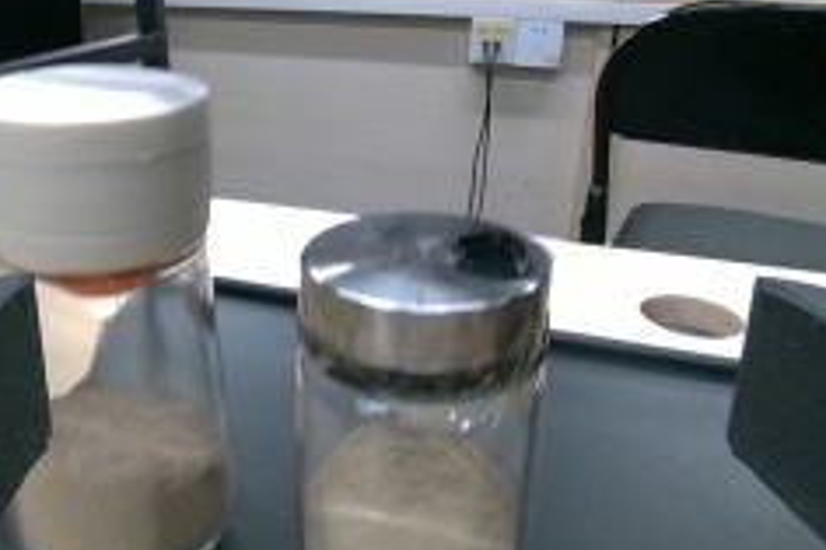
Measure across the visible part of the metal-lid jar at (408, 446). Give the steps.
Real span ≈ 5.1 cm
Endpoints: (302, 446), (530, 446)
Span in the image = 530 - 302 = 228 px
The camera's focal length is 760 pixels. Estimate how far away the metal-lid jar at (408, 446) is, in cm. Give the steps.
Depth = focal length * real span / span in the image = 760 * 5.1 / 228 = 17.0 cm
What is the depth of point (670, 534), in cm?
25.3
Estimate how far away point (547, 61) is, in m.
1.50
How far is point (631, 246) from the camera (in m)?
1.08
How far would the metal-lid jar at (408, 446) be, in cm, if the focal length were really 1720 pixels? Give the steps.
Depth = focal length * real span / span in the image = 1720 * 5.1 / 228 = 38.5 cm
